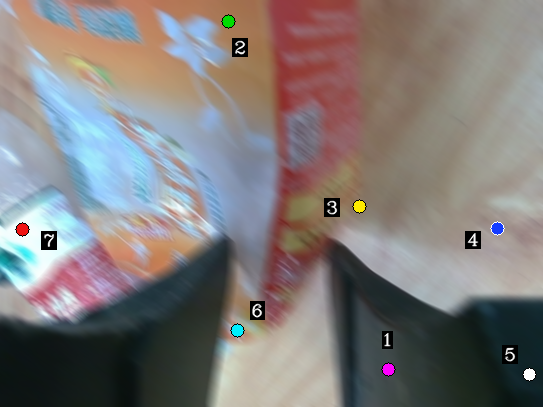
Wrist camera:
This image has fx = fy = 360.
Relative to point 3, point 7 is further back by 2.1in.
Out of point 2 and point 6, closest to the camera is point 2.
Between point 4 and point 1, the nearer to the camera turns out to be point 1.
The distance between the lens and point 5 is 1.1in.
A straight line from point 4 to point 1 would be 4.1in long.
